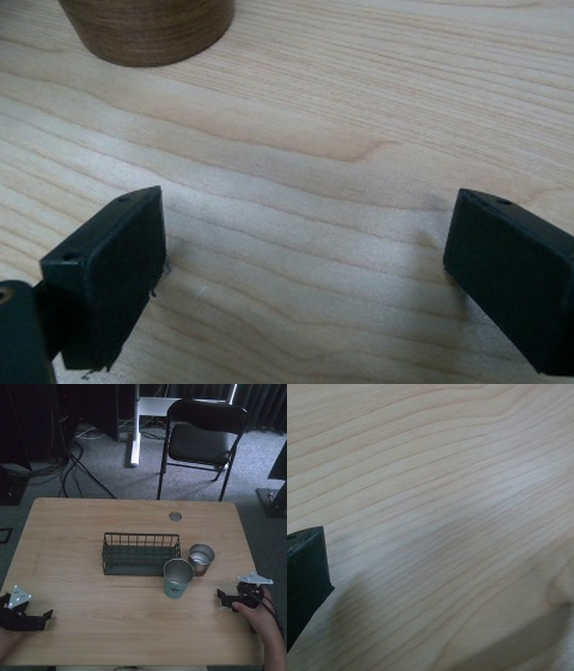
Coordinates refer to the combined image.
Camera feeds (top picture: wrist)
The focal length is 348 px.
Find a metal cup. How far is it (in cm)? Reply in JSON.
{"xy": [147, 27], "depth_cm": 12.1}
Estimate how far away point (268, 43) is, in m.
0.142
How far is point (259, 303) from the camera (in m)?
0.094
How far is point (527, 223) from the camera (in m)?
0.068
